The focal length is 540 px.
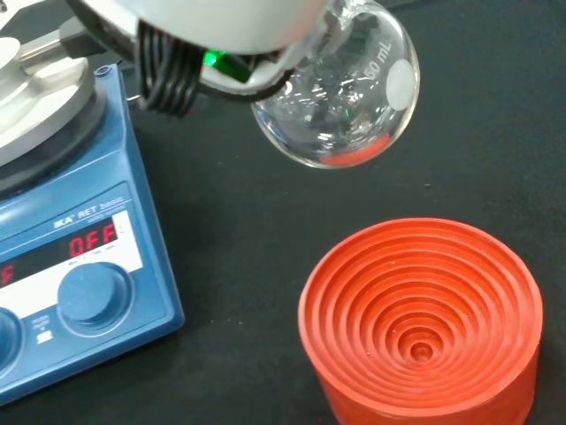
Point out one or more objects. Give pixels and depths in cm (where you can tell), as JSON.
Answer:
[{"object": "ribbed stand", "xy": [421, 322], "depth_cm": 24.0}, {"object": "round knob", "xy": [80, 274], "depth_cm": 28.9}, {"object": "flask", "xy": [341, 111]}]

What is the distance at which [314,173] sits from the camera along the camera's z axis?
1.278 feet

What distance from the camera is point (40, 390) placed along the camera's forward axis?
1.023ft

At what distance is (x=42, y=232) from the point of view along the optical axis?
1.067 ft

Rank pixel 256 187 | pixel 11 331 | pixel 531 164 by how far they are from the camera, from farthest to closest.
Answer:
pixel 256 187
pixel 531 164
pixel 11 331

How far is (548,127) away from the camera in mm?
354

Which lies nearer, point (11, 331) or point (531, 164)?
point (11, 331)

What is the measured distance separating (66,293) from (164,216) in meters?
0.121

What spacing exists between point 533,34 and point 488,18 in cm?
4.8

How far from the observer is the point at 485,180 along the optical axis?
0.337m

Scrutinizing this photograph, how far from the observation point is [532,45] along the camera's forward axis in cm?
42.0

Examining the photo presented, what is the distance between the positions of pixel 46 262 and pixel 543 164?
0.992 ft

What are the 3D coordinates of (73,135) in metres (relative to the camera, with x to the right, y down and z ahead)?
(-0.140, -0.051, 0.360)

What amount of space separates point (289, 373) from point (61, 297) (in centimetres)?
12.5

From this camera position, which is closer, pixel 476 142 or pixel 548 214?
pixel 548 214

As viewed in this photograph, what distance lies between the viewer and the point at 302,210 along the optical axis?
14.37 inches

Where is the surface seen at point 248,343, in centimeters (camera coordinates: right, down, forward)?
(-2.0, 7.2, 30.0)

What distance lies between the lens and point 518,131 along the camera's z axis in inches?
14.12
